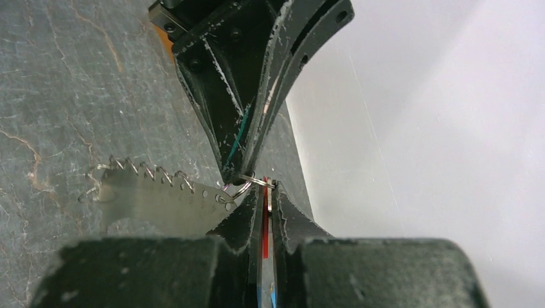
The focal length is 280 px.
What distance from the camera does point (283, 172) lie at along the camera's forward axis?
785 millimetres

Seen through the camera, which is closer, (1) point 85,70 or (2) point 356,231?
(1) point 85,70

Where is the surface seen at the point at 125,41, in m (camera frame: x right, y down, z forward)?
(-0.271, -0.212, 0.514)

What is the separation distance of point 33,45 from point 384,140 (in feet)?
2.466

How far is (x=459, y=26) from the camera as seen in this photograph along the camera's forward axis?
66.6 centimetres

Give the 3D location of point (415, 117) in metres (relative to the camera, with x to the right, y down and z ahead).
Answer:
(0.373, -0.098, 0.715)

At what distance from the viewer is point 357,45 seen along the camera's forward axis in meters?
0.816

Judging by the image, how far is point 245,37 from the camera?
0.156m

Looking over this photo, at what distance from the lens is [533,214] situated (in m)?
0.576

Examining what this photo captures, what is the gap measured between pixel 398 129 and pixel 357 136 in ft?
0.365

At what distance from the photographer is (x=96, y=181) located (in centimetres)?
40.1

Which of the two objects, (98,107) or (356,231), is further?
(356,231)

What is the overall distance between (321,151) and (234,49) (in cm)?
73.0

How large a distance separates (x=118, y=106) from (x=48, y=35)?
13.5 cm

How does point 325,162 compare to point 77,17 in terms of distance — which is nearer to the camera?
point 77,17

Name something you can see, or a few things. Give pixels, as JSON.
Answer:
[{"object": "thin silvery keyring", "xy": [247, 187]}, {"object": "red-headed key", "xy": [266, 221]}, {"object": "flat silvery toothed tag", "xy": [160, 202]}]

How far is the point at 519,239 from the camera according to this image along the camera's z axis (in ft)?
1.919

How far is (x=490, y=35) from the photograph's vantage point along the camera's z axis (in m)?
0.630
